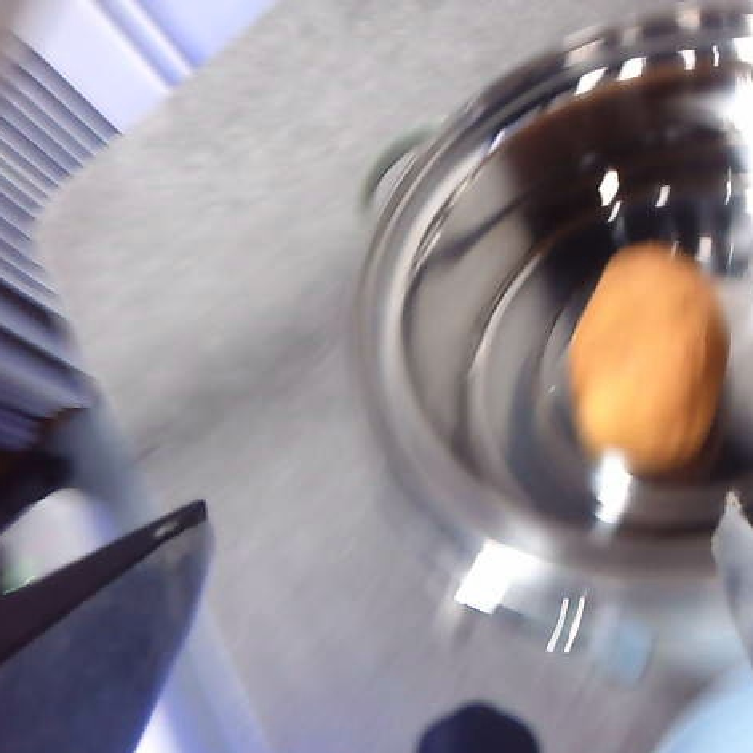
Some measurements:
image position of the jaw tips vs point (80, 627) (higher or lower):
higher
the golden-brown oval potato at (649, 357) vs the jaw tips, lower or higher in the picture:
higher
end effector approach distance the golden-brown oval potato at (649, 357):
0.143 m
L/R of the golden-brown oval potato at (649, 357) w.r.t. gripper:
right
